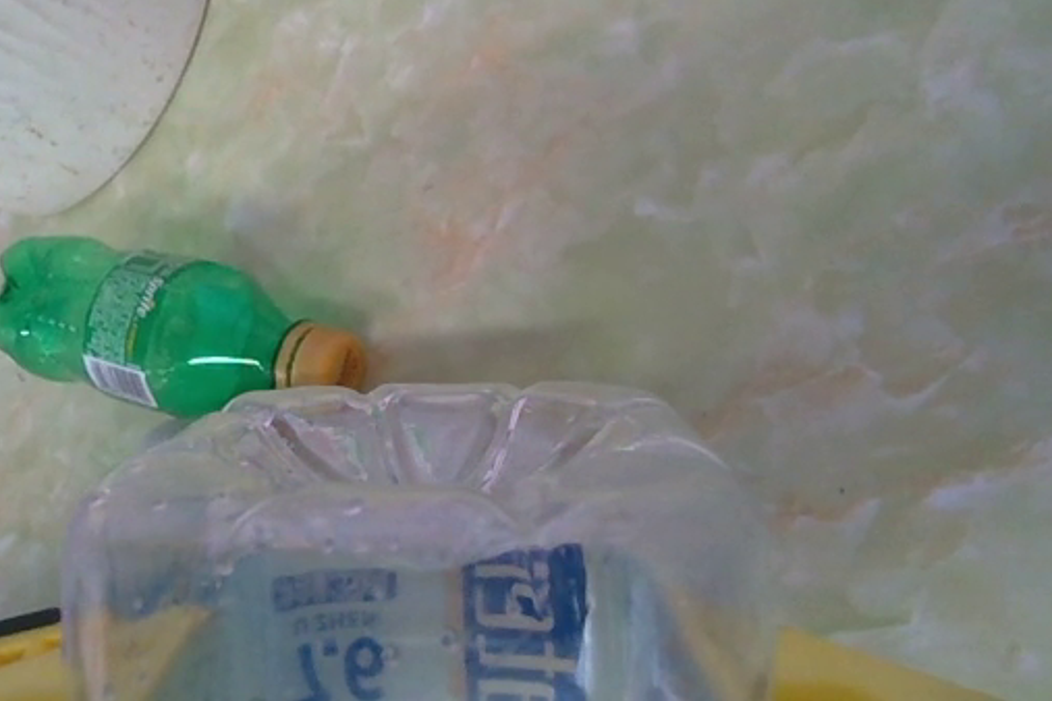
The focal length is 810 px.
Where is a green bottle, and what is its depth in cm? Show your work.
Pixel: (164, 334)
Edges: (155, 407), (195, 259)
Size in the image = √((195 - 155)² + (407 - 259)²) = 153 px
Real size ≈ 5.6 cm
Depth = focal length × real size / size in the image = 810 × 5.6 / 153 = 29.6 cm
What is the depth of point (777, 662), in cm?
7.1
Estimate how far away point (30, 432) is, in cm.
41.6
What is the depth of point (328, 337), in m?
0.277
